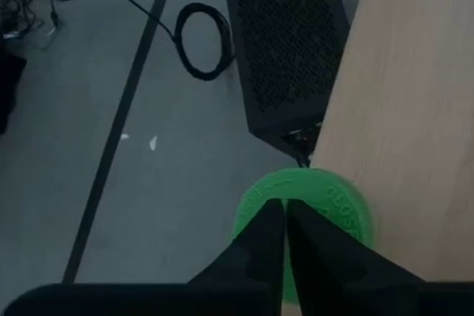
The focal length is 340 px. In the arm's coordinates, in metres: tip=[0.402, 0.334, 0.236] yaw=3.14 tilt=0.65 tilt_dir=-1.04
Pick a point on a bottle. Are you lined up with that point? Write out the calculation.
Bottle: pixel (344, 208)
Going straight down, the gripper lands at: (329, 219)
Gap right in the picture ≈ 0.018 m
Gap up in the picture ≈ 0.002 m
Picture right, in the arm's axes = (cos(yaw), sin(yaw)) = (cos(3.14), sin(3.14)) = (-1.000, 0.002)
Picture up, in the arm's axes = (-sin(yaw), cos(yaw)) = (-0.002, -1.000)
Move = gap right × picture right + gap up × picture up = 0.018 × (-1.000, 0.002) + 0.002 × (-0.002, -1.000) = (-0.018, -0.002) m
Goal = tip + move = (0.402, 0.334) + (-0.018, -0.002) = (0.384, 0.332) m
Distance to move = √((-0.018)² + (-0.002)²) = 0.018 m
Lined up (within 0.02 m)? 0.018 < 0.02, so yes
